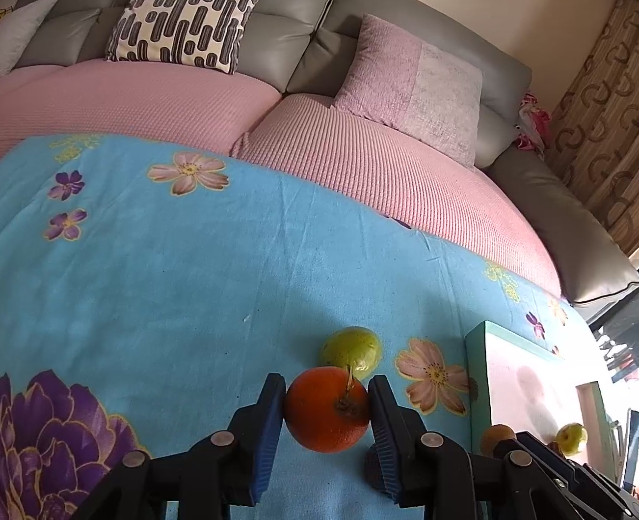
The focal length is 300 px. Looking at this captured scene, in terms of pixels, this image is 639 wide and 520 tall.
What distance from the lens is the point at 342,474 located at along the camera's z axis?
14.9 centimetres

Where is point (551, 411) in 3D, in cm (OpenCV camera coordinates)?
(27.8, 16.7, 24.5)

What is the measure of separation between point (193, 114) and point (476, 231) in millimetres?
514

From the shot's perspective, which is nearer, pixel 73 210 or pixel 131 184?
pixel 73 210

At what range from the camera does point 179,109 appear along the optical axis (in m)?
0.41

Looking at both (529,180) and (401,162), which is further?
(529,180)

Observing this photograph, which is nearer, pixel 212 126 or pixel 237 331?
pixel 237 331

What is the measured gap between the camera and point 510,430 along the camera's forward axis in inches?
5.53

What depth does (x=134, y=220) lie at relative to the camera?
0.22m

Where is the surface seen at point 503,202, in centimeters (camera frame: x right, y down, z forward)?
(44.6, -15.5, 63.4)

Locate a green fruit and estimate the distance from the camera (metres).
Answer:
[351, 348], 0.187 metres

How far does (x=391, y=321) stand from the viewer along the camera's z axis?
255 millimetres

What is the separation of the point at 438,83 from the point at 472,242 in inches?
18.72

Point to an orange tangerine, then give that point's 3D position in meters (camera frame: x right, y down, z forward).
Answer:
(326, 411), at (0.003, 0.055, 0.101)

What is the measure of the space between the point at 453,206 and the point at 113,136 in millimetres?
529

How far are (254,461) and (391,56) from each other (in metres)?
0.83

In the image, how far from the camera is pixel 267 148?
0.43 metres

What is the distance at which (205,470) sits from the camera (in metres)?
0.06

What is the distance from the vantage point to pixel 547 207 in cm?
67.1
